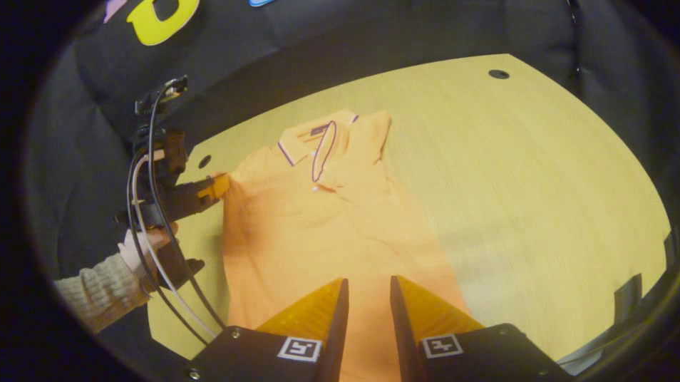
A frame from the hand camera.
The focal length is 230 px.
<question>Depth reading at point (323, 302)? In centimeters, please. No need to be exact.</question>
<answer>The depth is 12 centimeters.</answer>
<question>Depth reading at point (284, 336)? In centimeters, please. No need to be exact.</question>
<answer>The depth is 7 centimeters.</answer>
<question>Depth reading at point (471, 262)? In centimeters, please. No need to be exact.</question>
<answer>The depth is 20 centimeters.</answer>
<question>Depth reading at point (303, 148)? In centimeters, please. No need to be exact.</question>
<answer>The depth is 43 centimeters.</answer>
